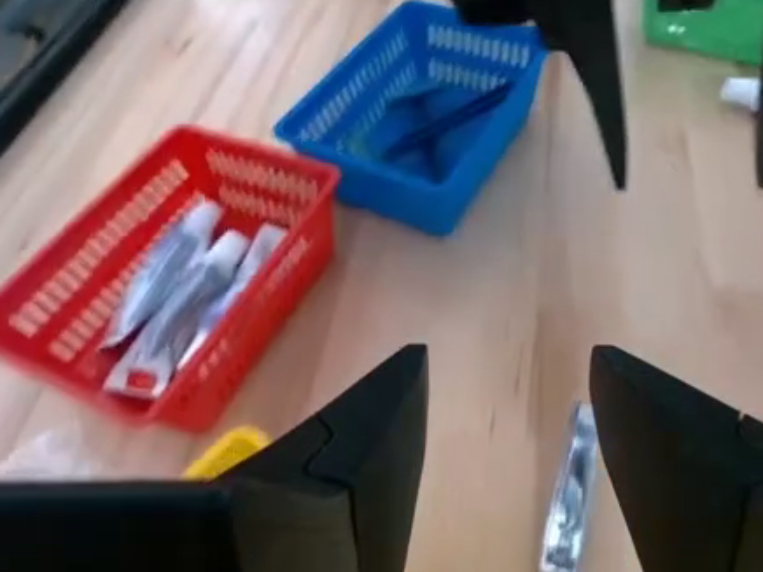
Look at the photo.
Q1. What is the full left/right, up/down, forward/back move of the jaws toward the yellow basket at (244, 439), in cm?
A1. 9.0 to the left, 7.2 down, 7.7 forward

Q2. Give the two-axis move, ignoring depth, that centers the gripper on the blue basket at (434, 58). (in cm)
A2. 3.0 to the left, 6.4 up

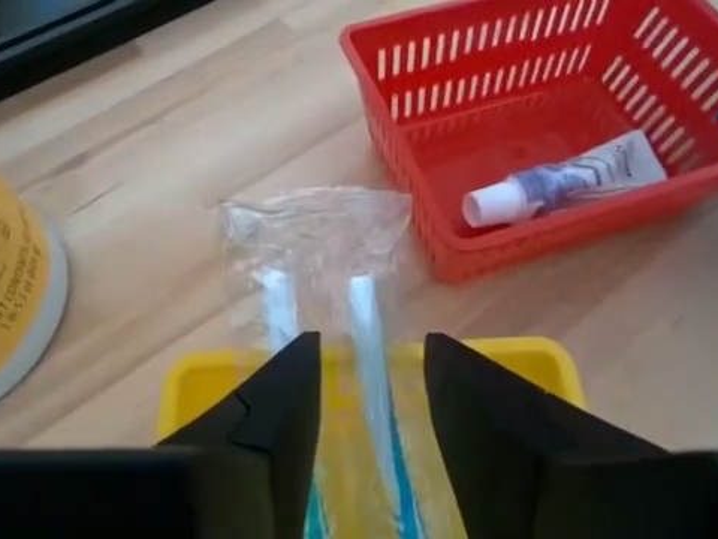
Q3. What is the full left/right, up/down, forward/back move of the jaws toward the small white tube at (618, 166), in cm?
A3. 11.4 to the right, 2.8 up, 11.6 forward

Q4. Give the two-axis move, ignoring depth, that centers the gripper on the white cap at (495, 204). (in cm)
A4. 5.5 to the right, 1.6 up

